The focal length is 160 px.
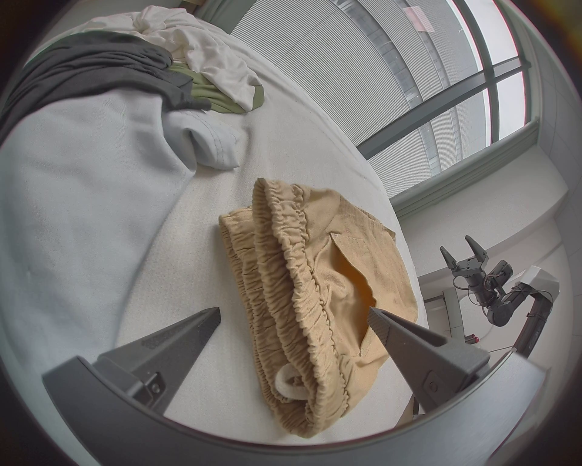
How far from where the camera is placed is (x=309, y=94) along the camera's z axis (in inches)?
33.75

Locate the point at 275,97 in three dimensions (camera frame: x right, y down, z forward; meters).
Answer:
(-0.034, -0.310, 0.290)

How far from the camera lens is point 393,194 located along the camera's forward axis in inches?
62.62

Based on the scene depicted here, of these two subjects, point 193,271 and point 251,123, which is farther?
point 251,123

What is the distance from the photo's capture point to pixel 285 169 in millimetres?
194

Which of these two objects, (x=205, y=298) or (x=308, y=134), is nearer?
(x=205, y=298)

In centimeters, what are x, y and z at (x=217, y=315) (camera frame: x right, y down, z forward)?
(-4.1, 4.7, 7.9)

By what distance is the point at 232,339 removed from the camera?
81mm

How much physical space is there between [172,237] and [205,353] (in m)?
0.07

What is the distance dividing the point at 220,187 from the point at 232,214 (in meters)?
0.03

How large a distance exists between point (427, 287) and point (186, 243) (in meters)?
2.78

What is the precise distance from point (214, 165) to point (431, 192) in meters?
2.08

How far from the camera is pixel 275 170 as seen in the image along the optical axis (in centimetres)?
17.8

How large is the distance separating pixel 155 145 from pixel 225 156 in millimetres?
55

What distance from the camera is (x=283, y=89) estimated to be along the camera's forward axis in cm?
36.5

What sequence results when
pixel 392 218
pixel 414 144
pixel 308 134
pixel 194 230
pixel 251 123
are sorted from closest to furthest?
pixel 194 230 < pixel 251 123 < pixel 308 134 < pixel 392 218 < pixel 414 144

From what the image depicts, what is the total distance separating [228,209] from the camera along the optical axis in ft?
0.38

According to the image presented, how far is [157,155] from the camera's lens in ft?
0.24

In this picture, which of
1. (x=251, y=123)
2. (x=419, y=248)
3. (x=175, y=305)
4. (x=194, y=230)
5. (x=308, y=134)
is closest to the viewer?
(x=175, y=305)

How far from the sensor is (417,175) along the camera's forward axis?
4.346 feet

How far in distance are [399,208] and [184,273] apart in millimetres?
2032

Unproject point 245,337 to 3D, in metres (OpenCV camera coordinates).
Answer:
(-0.029, 0.066, 0.087)

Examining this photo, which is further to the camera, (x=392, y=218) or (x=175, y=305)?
(x=392, y=218)
